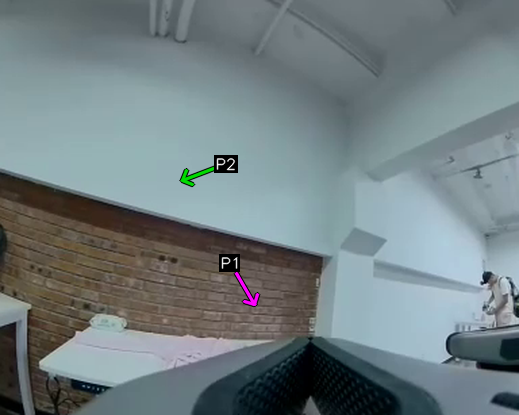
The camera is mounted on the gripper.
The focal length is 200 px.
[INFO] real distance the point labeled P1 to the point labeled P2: 471 millimetres.
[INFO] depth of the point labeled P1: 661 millimetres.
